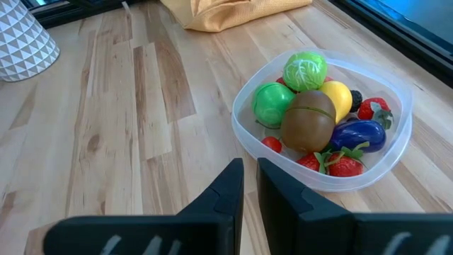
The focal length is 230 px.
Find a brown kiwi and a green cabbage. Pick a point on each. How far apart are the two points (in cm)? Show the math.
Brown kiwi: pixel (307, 121), depth ≈ 21.5 cm
Green cabbage: pixel (304, 69), depth ≈ 25.2 cm
Offset across the image ≈ 5.8 cm
Depth offset = 25.2 − 21.5 = 3.7 cm
Straight-line distance = √(offset across the image² + depth offset²) = √(5.8² + 3.7²) = 6.9 cm
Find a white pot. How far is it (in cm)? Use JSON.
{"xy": [20, 42], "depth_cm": 42.2}
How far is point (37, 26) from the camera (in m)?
0.45
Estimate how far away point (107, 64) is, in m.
0.45
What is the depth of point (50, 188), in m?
0.29
